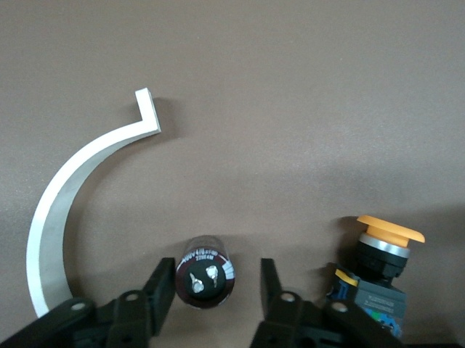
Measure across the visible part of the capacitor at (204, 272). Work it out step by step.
Physical size ≈ 2.9 cm
Edges: (176, 267), (235, 278)
Apparent size = √((235 − 176)² + (278 − 267)²) = 60 px
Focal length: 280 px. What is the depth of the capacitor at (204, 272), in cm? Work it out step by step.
Depth = focal length × physical size / apparent size = 280 × 2.9 / 60 = 13.5 cm
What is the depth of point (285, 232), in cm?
18.6
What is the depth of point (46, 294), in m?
0.151
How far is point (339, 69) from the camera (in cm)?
19.4
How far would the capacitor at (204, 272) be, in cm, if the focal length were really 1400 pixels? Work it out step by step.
Depth = focal length × physical size / apparent size = 1400 × 2.9 / 60 = 67.7 cm
